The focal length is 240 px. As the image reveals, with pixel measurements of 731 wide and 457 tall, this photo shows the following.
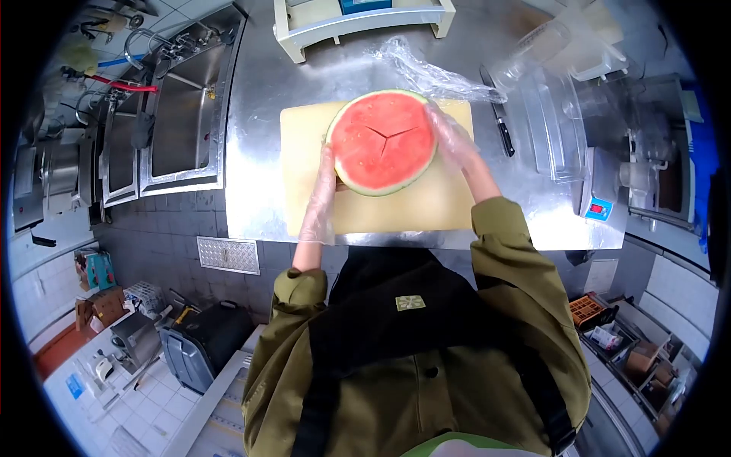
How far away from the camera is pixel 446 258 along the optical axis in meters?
1.427

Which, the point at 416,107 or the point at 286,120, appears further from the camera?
the point at 286,120

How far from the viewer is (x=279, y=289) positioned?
37.8 centimetres

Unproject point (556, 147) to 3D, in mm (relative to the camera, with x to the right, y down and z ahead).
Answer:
(550, -241, 496)

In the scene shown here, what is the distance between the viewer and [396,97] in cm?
37.7

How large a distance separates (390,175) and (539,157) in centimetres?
44.7

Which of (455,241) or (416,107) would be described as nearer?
(416,107)

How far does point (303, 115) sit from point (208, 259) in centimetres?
153.4

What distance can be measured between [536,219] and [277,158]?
730mm

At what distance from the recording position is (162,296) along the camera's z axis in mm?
1481

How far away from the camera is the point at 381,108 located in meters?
0.382

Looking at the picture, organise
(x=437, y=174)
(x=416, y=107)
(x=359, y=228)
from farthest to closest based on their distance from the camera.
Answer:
(x=359, y=228), (x=437, y=174), (x=416, y=107)

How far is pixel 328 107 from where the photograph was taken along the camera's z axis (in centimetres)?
48.1

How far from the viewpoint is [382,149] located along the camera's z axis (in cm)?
39.4

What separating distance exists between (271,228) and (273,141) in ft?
0.741

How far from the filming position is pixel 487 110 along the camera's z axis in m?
0.484

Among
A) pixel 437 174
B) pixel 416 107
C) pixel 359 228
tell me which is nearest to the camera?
pixel 416 107

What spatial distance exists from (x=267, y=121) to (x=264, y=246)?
1076 millimetres

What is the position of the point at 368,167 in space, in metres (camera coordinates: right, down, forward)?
(-0.001, -0.110, 0.408)

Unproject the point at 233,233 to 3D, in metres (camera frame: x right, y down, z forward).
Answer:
(-0.394, 0.011, 0.605)

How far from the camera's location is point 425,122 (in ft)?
1.272

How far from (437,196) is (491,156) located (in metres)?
0.198
